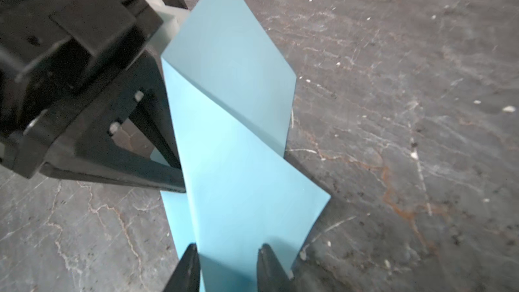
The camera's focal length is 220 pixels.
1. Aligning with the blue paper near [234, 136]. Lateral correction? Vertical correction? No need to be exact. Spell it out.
Zero centimetres to the right, three centimetres up
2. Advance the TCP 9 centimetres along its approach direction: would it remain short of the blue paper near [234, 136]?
No
